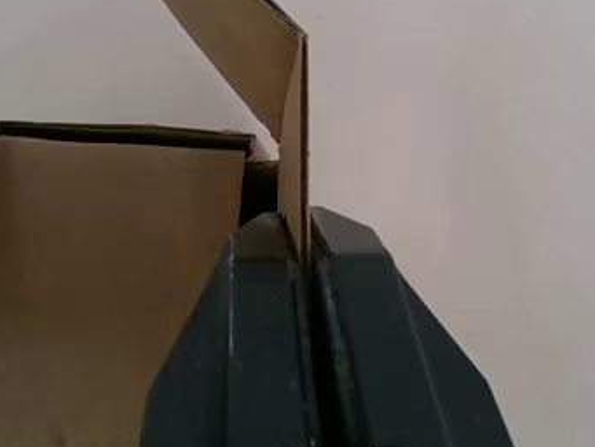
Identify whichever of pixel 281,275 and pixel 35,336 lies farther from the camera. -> pixel 35,336
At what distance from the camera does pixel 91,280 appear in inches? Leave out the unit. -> 4.3
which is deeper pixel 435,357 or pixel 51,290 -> pixel 51,290
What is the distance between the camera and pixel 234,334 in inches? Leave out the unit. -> 2.6
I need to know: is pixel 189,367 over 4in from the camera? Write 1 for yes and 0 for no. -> 0
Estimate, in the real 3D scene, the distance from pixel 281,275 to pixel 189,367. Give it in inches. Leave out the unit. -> 0.6
